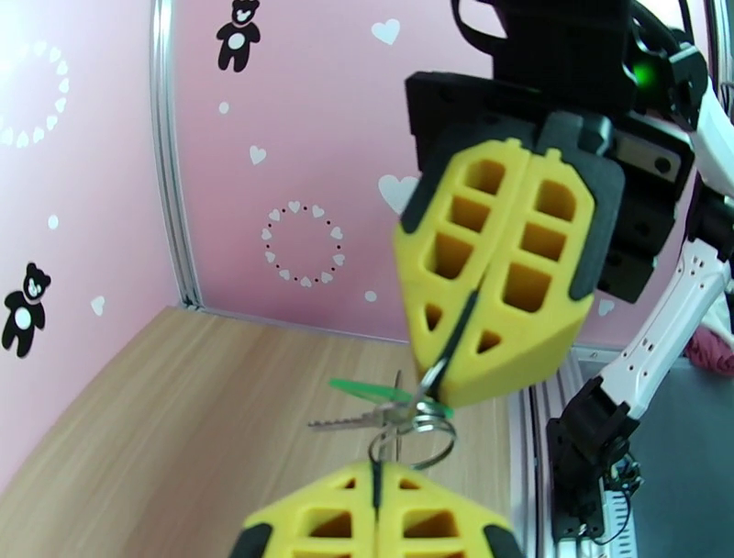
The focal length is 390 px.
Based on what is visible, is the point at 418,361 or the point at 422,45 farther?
the point at 422,45

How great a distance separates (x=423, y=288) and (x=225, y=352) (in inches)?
24.20

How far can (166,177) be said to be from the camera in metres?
0.68

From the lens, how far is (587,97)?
3.60 inches

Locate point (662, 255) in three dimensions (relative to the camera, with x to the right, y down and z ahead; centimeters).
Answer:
(52.1, -5.9, 55.0)

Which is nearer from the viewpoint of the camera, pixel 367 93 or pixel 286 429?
pixel 286 429

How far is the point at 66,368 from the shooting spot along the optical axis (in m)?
0.47

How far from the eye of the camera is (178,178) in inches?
27.18

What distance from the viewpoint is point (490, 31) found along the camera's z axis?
1.507 ft

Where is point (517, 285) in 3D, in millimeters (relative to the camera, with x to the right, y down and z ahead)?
(32, 0, 84)

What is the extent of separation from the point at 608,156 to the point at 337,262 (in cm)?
63.4

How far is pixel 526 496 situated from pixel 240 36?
0.83 m

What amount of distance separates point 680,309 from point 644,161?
31.0 centimetres

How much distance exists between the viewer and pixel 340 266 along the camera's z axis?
0.71 metres

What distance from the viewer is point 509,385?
3.14 inches

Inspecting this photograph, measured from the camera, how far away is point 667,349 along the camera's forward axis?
0.30 metres

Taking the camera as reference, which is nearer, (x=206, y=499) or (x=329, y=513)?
(x=329, y=513)
